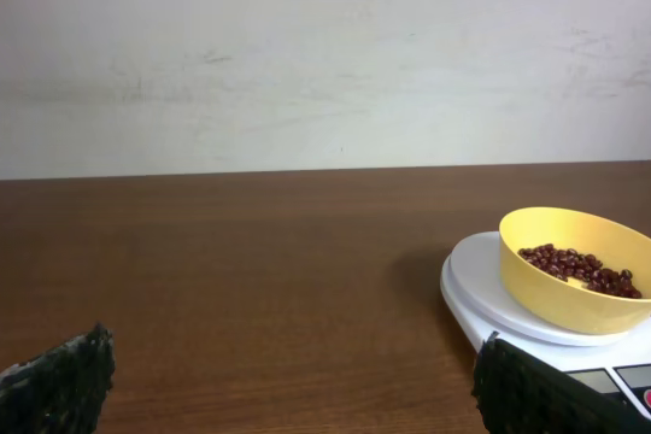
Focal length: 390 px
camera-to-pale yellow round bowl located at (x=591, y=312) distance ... 0.258 m.
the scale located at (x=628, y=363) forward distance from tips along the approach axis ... 0.132 m.
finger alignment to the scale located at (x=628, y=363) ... 0.235 m to the right and 0.143 m down.
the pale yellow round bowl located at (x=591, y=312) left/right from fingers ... 0.194 m to the right.
